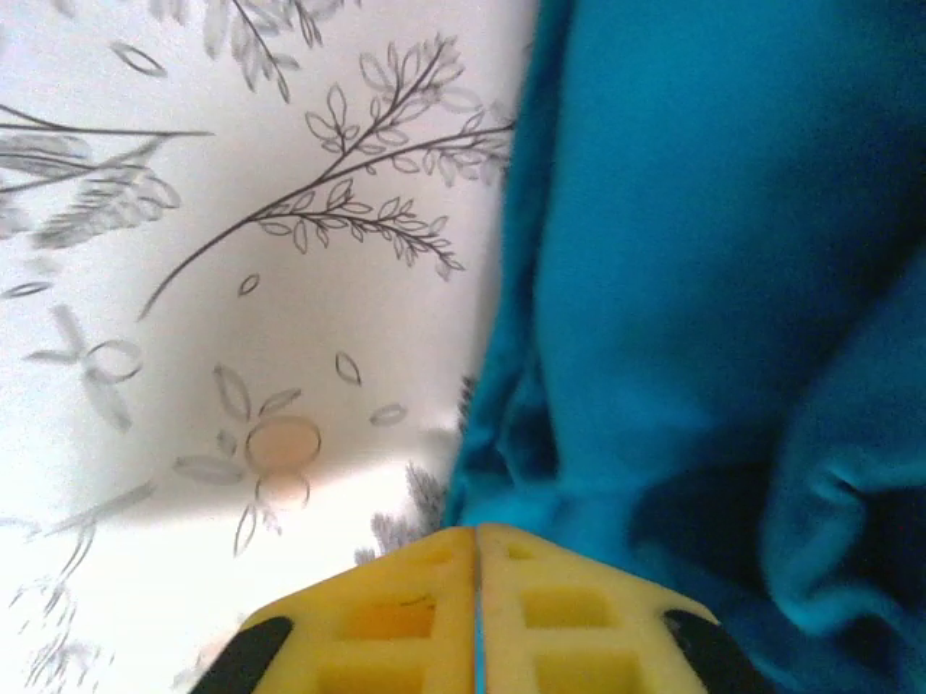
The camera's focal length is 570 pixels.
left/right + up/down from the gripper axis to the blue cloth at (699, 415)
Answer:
1.7 in right and 0.5 in up
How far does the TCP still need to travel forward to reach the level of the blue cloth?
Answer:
About 0.9 in
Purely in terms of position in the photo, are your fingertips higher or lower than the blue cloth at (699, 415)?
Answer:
Lower
